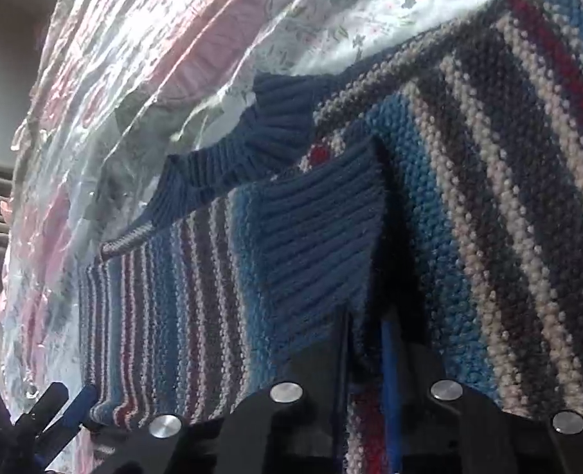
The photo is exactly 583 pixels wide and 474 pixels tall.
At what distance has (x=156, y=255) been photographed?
28.3 centimetres

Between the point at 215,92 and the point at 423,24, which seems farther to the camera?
the point at 215,92

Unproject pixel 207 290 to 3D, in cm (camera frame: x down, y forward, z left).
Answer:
(3.1, 22.4, 4.9)

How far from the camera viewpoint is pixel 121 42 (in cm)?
50.5

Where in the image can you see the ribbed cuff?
(318, 245)

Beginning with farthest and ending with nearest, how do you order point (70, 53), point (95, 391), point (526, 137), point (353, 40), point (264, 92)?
point (70, 53)
point (95, 391)
point (264, 92)
point (353, 40)
point (526, 137)

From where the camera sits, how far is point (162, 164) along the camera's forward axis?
340 millimetres

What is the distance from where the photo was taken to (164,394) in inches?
9.75

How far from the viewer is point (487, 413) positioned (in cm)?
6.8

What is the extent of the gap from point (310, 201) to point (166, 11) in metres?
0.402

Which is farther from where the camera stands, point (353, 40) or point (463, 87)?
point (353, 40)

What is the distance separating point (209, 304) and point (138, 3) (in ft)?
1.716

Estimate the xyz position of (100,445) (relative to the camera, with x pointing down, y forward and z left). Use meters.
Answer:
(0.217, 0.341, 0.211)

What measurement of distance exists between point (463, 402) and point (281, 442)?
39 mm

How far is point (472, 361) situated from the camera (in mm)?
107

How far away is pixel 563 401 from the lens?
0.080m

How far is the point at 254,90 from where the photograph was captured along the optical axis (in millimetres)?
229

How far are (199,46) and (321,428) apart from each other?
30.0 cm
